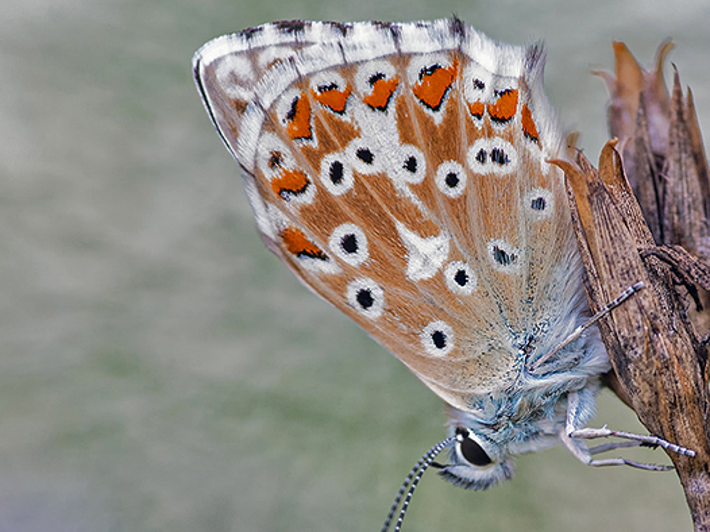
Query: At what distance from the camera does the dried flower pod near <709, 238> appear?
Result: Looks like 4.3 cm.
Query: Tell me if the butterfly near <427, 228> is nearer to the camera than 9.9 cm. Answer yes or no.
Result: yes
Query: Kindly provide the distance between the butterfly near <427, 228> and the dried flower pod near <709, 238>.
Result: I'd say 1.1 cm.
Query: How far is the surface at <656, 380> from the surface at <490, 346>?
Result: It comes to 1.3 cm.
